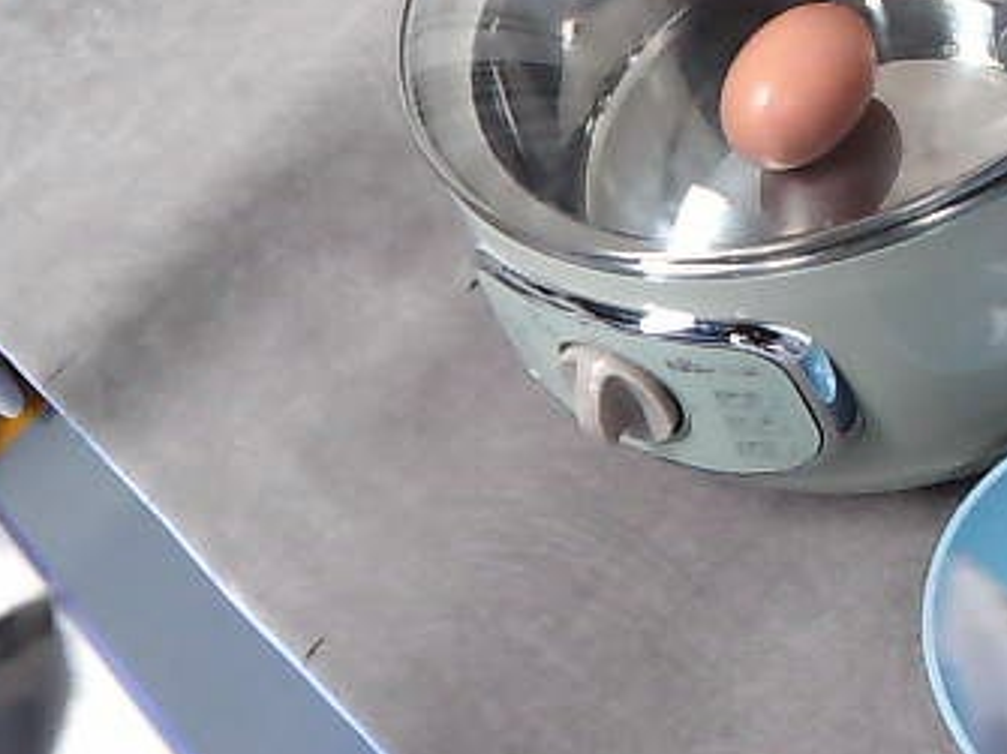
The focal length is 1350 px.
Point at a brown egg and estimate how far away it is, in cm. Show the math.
Pixel: (795, 91)
Endpoints: (734, 148), (862, 21)
Span in pixels = sqrt((862 - 734)^2 + (148 - 21)^2) = 180 px
Physical span: about 5.5 cm
Distance = focal length * physical span / span in pixels = 1350 * 5.5 / 180 = 41.2 cm
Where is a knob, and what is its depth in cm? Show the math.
Pixel: (623, 401)
Endpoints: (573, 380), (678, 432)
Span in pixels = sqrt((678 - 573)^2 + (432 - 380)^2) = 117 px
Physical span: about 3.3 cm
Distance = focal length * physical span / span in pixels = 1350 * 3.3 / 117 = 38.1 cm
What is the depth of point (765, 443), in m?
0.37
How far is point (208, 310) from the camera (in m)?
0.60
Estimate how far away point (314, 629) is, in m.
0.48
